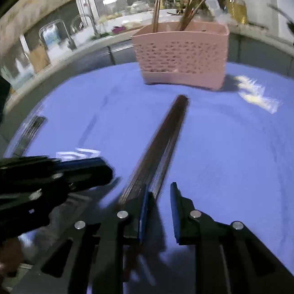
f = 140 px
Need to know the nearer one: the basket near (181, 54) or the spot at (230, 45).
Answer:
The basket near (181, 54).
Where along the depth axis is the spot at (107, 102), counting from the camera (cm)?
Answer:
25 centimetres.
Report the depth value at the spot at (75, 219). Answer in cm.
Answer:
13 centimetres.
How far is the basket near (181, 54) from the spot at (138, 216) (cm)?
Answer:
23 centimetres.
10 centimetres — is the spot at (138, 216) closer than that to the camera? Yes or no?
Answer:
Yes.
